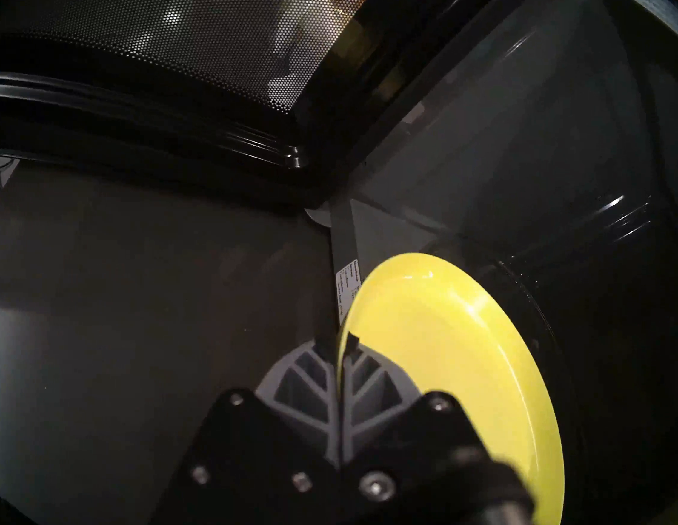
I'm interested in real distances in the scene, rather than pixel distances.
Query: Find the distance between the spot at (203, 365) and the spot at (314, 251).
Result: 128 millimetres.
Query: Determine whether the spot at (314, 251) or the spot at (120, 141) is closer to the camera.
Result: The spot at (120, 141).
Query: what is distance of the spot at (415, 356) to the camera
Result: 169 millimetres.
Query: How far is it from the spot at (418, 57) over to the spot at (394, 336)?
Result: 160 millimetres.
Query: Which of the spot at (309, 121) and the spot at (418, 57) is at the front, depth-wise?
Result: The spot at (418, 57).
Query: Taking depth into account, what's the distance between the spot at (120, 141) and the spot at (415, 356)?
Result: 216 millimetres.
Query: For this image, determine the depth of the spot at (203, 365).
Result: 162 millimetres.
